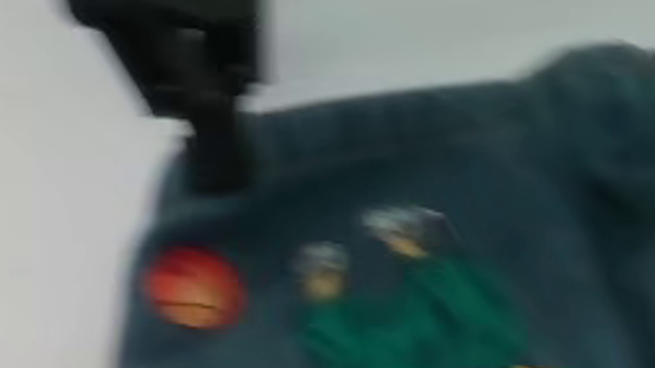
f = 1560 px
<question>Tell me how wide the printed basketball is. [m] Reply in plain English.</question>
<answer>0.03 metres or so.</answer>
<question>what is distance of the printed basketball to the camera
[m] Reply in plain English.</question>
<answer>About 0.42 metres.</answer>
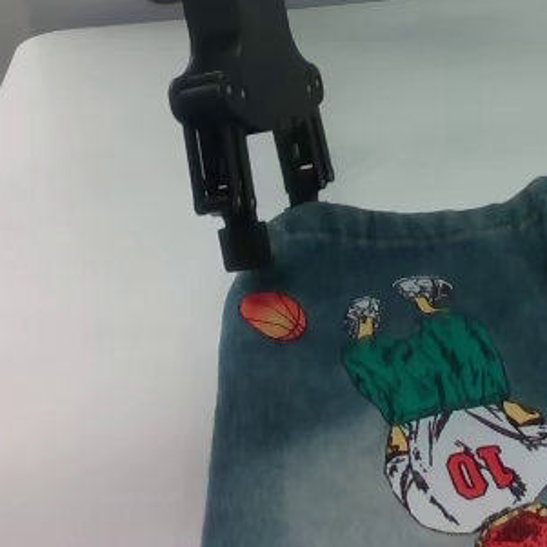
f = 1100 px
<question>what is distance of the printed basketball to the camera
[m] Reply in plain English.</question>
<answer>About 0.42 metres.</answer>
